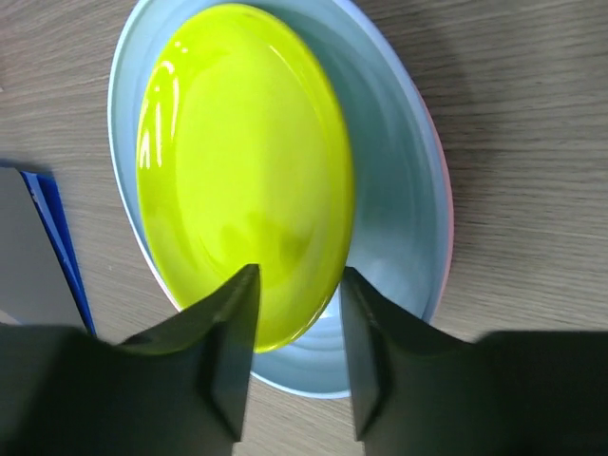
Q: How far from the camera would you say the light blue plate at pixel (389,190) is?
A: 15.0 cm
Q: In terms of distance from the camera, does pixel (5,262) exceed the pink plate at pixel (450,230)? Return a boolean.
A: true
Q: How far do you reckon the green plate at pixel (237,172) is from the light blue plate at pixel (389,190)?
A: 7.1 cm
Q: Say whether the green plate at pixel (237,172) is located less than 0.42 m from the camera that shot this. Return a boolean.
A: true
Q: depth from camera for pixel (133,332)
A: 34.9 cm
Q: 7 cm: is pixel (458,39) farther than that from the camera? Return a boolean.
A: true
